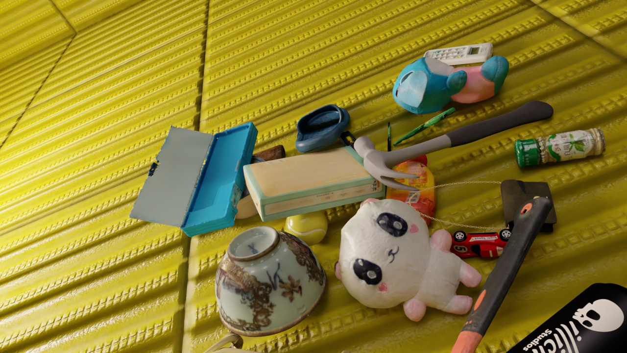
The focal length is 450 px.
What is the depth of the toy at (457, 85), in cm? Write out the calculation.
Opposite edges: (393, 86), (502, 84)
Physical span ≈ 19.2 cm
Apparent span = √((502 − 393)² + (86 − 84)²) = 109 px
Depth = focal length × physical span ÷ apparent span = 450 × 19.2 ÷ 109 = 79.3 cm
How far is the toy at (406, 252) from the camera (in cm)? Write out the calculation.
Opposite edges: (335, 275), (481, 275)
Physical span ≈ 18.3 cm
Apparent span = 481 − 335 = 146 px
Depth = focal length × physical span ÷ apparent span = 450 × 18.3 ÷ 146 = 56.4 cm
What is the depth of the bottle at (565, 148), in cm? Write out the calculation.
Opposite edges: (514, 153), (605, 140)
Physical span ≈ 12.8 cm
Apparent span = √((605 − 514)² + (153 − 140)²) = 92 px
Depth = focal length × physical span ÷ apparent span = 450 × 12.8 ÷ 92 = 62.6 cm
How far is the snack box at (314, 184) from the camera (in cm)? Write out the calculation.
Opposite edges: (249, 194), (367, 170)
Physical span ≈ 19.0 cm
Apparent span = √((367 − 249)² + (194 − 170)²) = 120 px
Depth = focal length × physical span ÷ apparent span = 450 × 19.0 ÷ 120 = 71.2 cm
